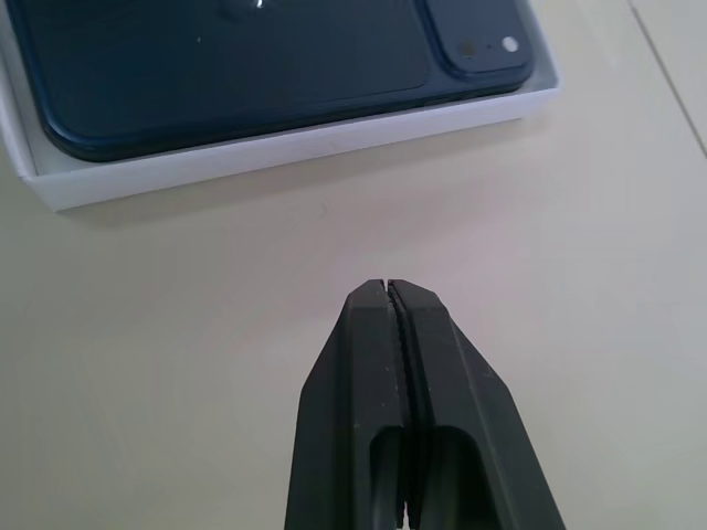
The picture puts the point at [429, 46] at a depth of 147 mm.
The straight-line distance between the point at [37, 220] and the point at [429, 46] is 133 mm.
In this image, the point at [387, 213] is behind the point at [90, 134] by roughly 49 mm.
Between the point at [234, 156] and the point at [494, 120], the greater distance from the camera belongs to the point at [494, 120].
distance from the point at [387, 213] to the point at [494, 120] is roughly 64 mm
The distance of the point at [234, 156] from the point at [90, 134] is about 38 mm.
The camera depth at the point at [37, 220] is 122 mm.
